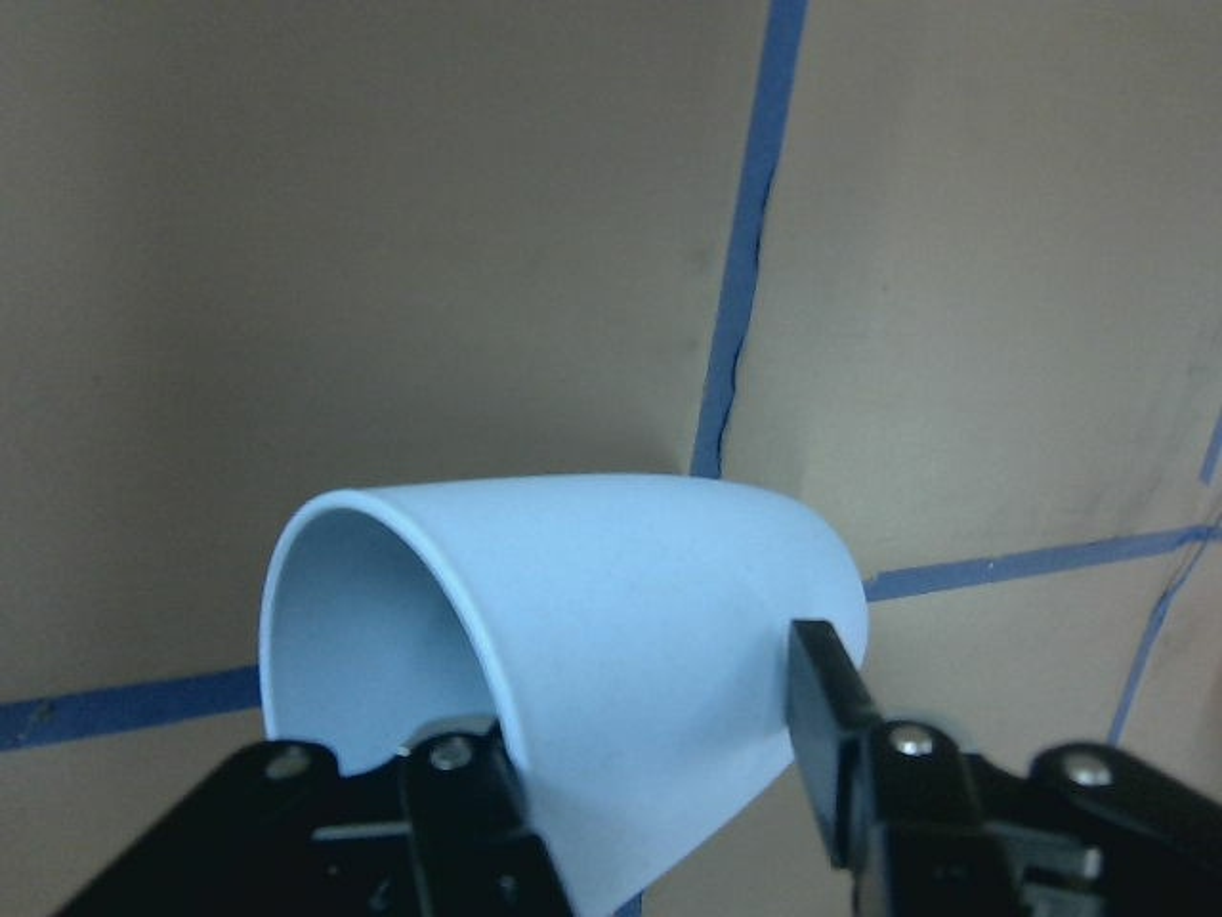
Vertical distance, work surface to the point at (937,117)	0.0 centimeters
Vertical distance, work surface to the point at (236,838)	8.7 centimeters
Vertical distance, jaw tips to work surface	6.0 centimeters
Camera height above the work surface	17.0 centimeters
